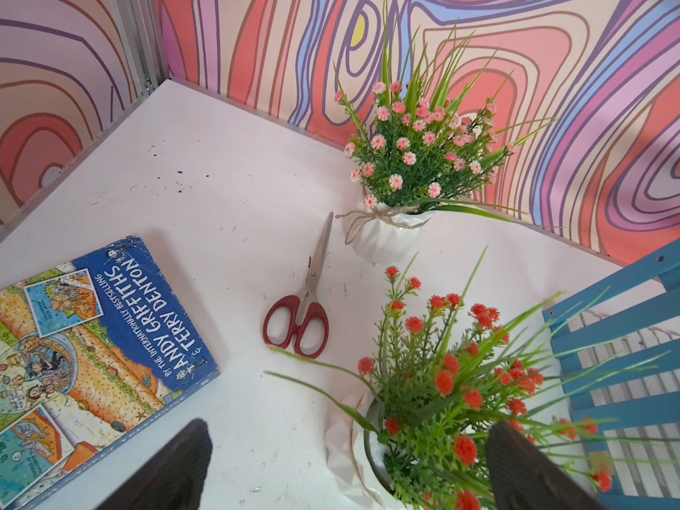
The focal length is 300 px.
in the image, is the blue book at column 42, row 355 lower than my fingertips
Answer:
no
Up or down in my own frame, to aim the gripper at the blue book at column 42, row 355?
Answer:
down
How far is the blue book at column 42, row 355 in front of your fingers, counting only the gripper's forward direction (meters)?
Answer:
0.099 m
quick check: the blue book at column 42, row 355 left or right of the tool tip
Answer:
left
